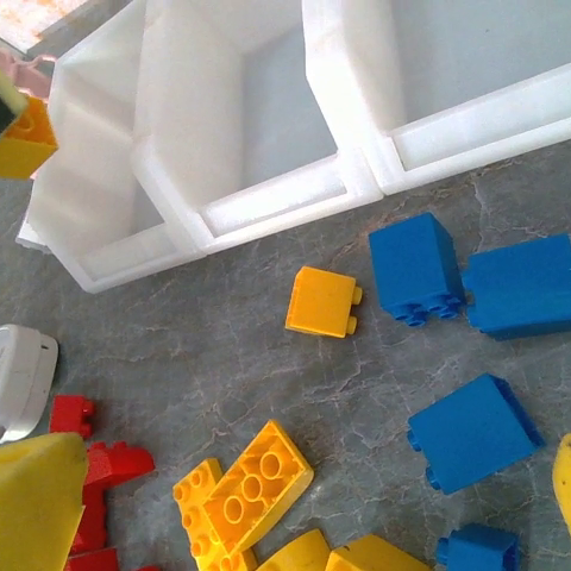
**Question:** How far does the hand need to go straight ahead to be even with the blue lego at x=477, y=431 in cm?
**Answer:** 6.4 centimetres.

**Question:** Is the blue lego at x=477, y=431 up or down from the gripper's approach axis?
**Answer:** Down.

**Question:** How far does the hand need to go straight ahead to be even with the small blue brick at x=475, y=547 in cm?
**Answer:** 3.9 centimetres.

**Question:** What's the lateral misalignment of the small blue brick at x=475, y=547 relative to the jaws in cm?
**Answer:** 5.5 centimetres to the right.

